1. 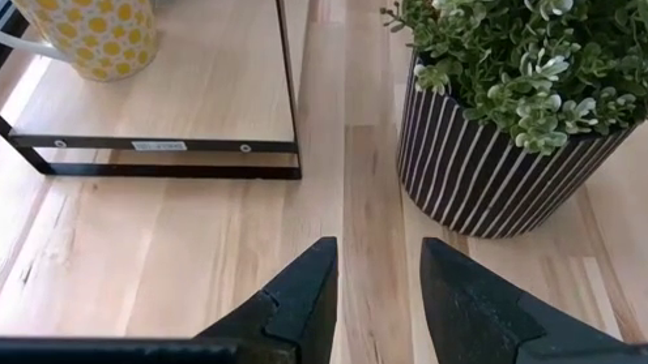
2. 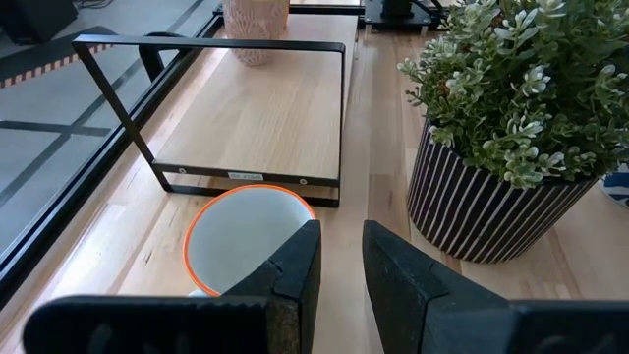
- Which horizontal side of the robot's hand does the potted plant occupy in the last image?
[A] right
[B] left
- A
